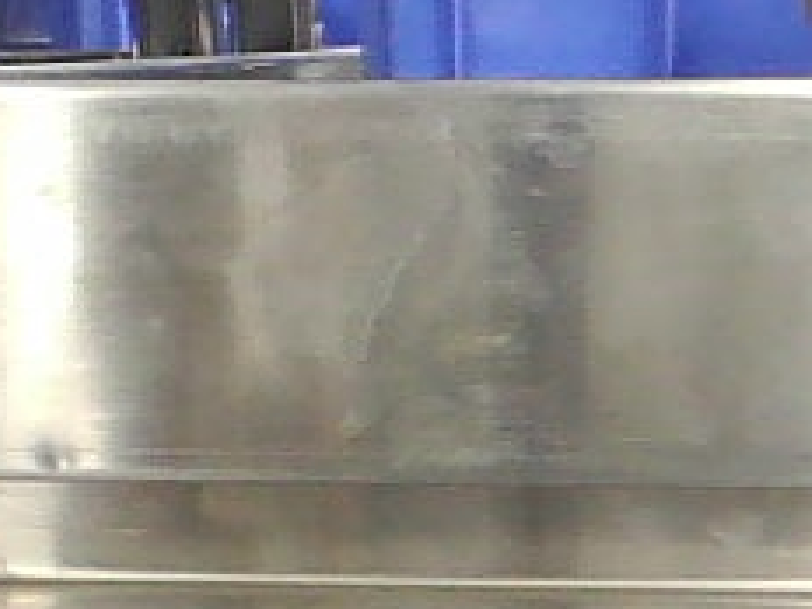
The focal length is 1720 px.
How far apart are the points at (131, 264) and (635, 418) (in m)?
0.091
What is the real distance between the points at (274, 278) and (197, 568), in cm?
7.1
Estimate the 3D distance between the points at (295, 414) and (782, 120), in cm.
9.6
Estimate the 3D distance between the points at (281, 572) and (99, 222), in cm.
8.1
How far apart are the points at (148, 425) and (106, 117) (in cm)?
5.3
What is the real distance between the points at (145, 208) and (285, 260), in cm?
2.5
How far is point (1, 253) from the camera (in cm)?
29.8
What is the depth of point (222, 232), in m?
0.296
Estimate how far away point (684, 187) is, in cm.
28.9
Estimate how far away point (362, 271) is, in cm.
29.6
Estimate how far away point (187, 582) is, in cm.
34.3
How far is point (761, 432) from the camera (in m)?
0.297
